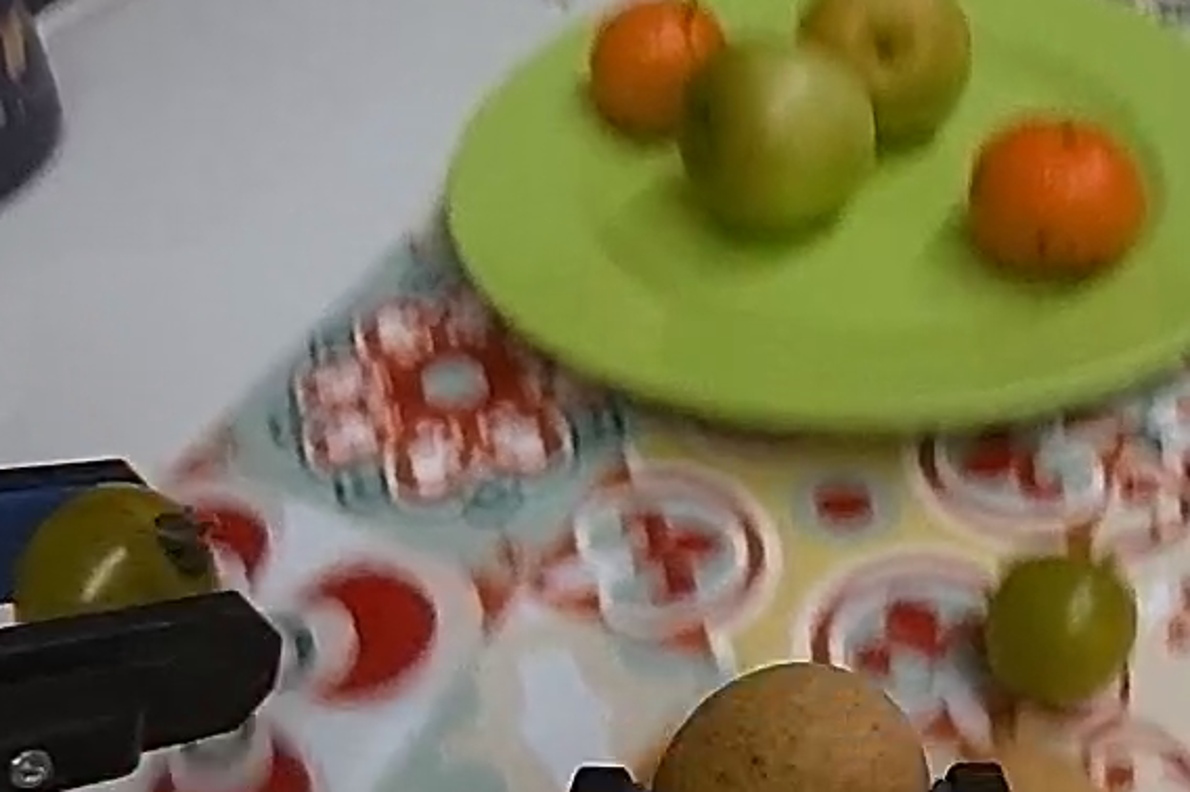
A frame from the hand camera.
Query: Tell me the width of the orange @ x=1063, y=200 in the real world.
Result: About 4.1 centimetres.
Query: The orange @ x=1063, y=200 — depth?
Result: Somewhere near 28.7 centimetres.
